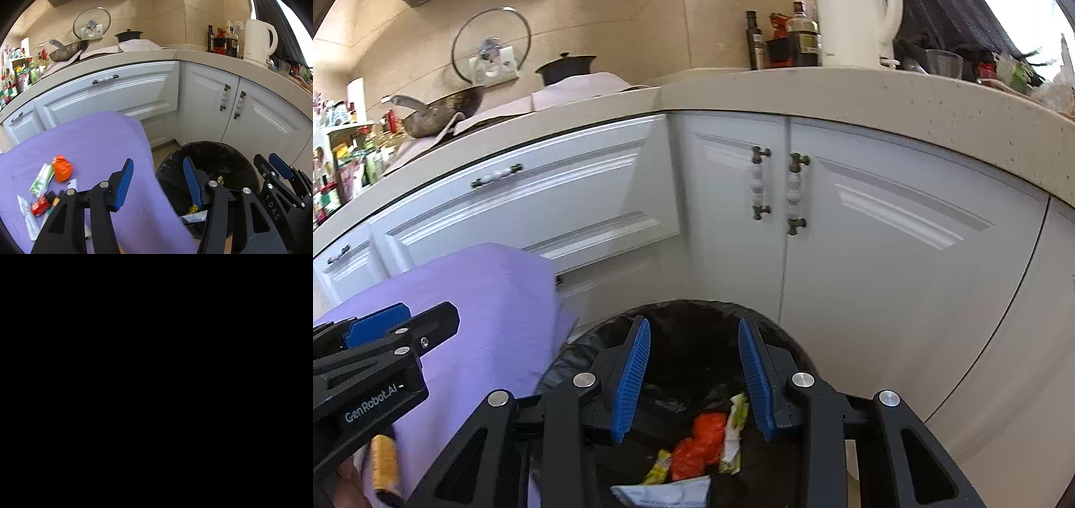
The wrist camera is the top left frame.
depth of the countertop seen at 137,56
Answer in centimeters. 49.0
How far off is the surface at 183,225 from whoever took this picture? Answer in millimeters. 120
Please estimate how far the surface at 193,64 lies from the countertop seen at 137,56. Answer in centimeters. 28.5
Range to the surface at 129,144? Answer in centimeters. 23.8
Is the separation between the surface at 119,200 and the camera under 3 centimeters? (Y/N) N.
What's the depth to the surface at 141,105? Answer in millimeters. 630
